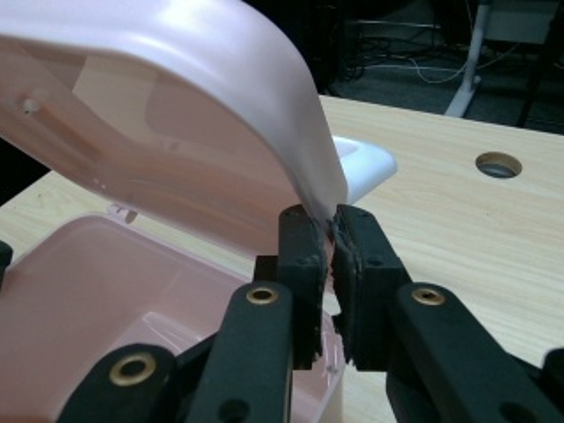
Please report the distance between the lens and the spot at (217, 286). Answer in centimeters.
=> about 24.2 centimeters
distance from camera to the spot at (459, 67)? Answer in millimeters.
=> about 1836 millimeters
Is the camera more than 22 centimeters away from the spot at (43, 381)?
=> yes
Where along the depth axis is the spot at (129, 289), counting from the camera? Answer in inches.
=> about 12.8 inches
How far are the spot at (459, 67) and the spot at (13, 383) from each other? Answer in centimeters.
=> about 205.8 centimeters
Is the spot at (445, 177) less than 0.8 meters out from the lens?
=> yes
